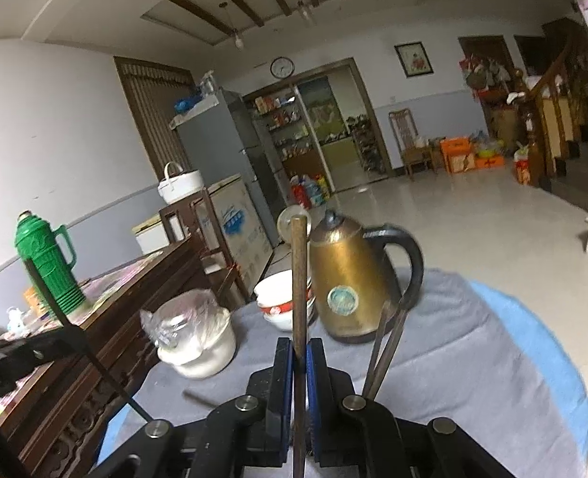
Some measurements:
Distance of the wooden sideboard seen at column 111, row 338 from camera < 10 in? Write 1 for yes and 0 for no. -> 0
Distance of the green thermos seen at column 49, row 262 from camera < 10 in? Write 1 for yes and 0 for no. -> 0
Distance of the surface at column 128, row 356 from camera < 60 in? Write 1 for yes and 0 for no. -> 1
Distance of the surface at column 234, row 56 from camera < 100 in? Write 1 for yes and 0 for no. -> 0
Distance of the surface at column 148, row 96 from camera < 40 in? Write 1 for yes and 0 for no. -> 0
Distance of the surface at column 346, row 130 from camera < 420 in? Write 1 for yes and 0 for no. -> 1
